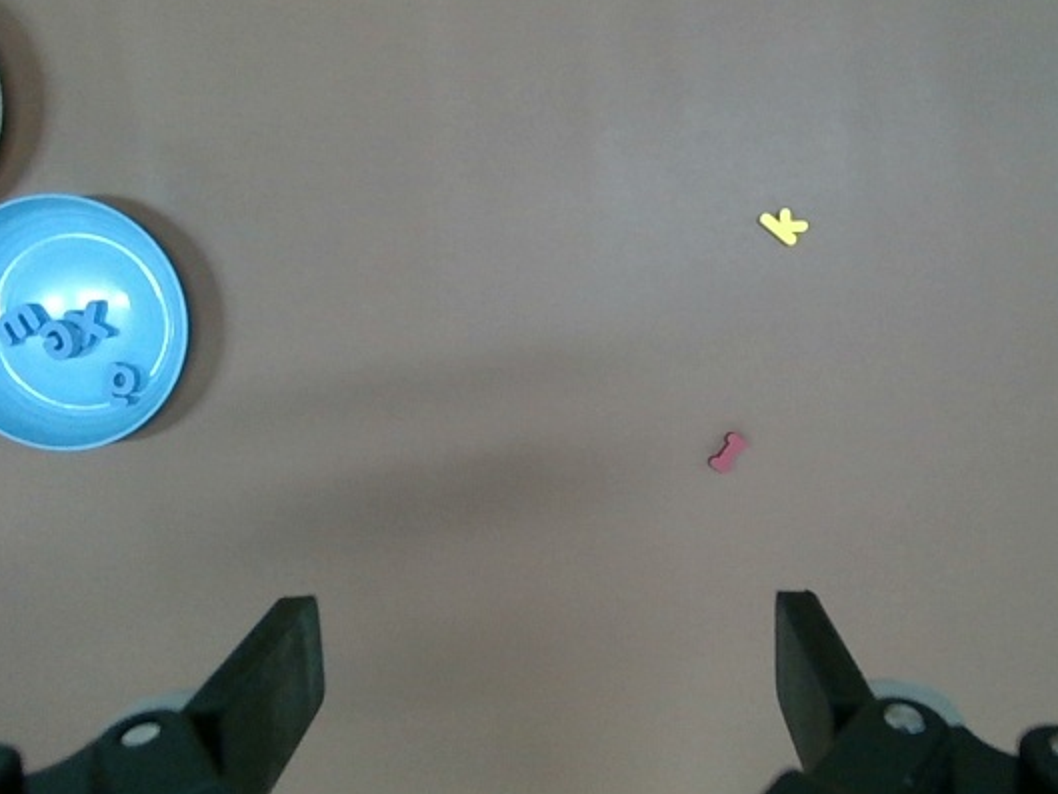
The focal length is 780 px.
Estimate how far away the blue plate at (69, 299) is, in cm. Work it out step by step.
Actual size: about 19.6 cm
Opposite edges: (71, 449), (72, 197)
Apparent size = sqrt((72 - 71)^2 + (449 - 197)^2) = 252 px
Depth = focal length * actual size / apparent size = 780 * 19.6 / 252 = 60.7 cm
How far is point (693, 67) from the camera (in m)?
0.594
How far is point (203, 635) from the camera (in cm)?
63.3
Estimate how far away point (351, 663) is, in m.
0.634
